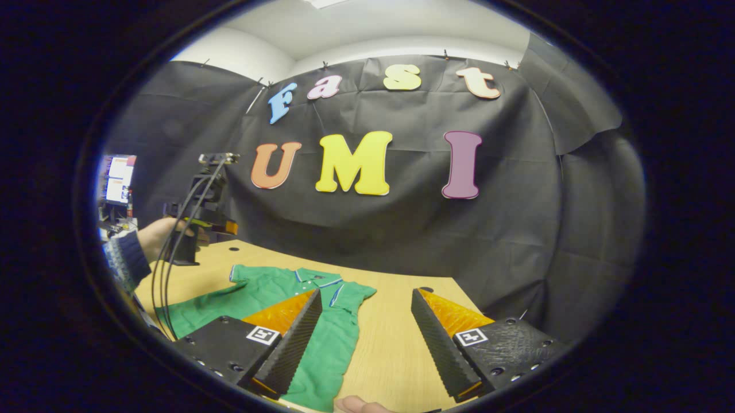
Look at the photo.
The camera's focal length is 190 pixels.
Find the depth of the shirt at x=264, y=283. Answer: about 46.5 centimeters
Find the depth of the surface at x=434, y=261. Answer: about 69.7 centimeters
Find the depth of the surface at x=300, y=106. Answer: about 87.1 centimeters
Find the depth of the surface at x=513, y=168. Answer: about 55.5 centimeters
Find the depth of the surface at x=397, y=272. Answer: about 74.3 centimeters
